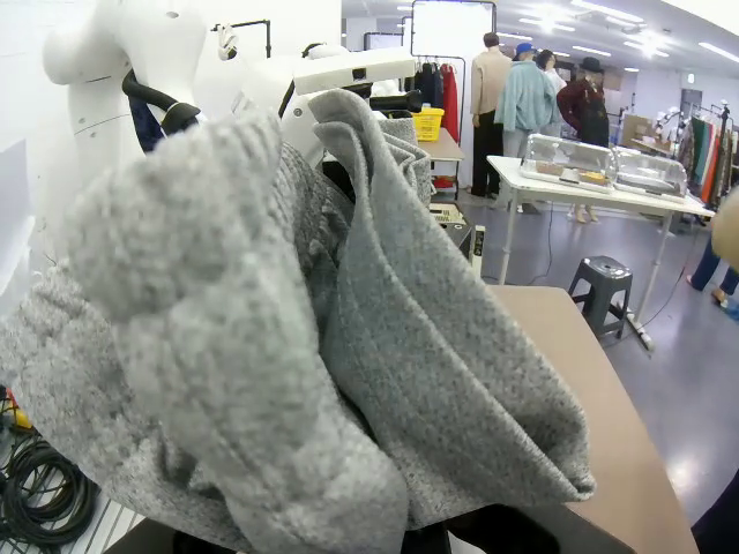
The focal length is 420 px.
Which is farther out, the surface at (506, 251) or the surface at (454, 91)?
Of the surface at (506, 251) and the surface at (454, 91), the more distant from the viewpoint is the surface at (454, 91).
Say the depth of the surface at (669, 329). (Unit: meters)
The distance from the camera to the surface at (669, 329) is 2.12 m.
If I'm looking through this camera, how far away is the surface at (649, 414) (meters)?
The range from the camera to the surface at (649, 414) is 1.55 m.
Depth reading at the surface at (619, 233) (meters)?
The surface at (619, 233) lies at roughly 3.49 m from the camera.
